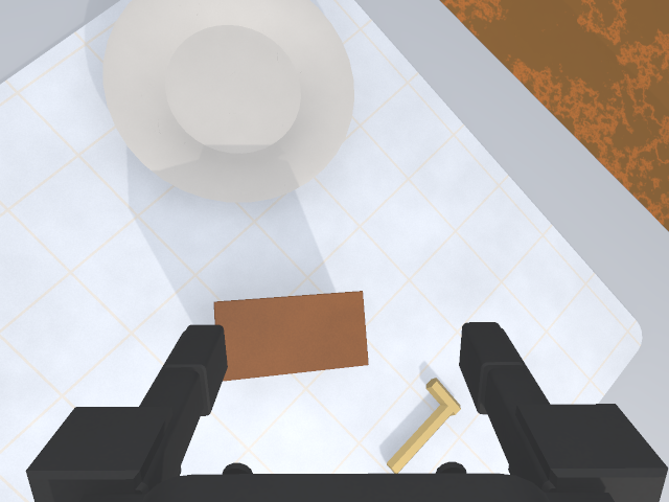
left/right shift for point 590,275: Right: 17.7 cm.
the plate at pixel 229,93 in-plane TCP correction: Left: 6.8 cm, up: 5.9 cm.
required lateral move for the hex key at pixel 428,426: Right.
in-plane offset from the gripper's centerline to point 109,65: Left: 13.0 cm, up: 7.5 cm.
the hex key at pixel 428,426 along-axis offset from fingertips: 12.8 cm.
